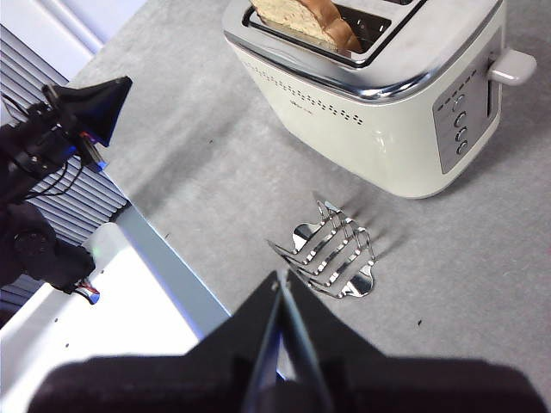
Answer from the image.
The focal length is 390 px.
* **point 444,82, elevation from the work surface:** 158 mm
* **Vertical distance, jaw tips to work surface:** 280 mm
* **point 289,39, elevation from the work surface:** 175 mm
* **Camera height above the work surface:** 392 mm
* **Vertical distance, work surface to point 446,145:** 85 mm
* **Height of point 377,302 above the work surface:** 0 mm
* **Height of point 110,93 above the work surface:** 155 mm
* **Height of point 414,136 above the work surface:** 124 mm
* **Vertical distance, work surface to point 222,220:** 0 mm
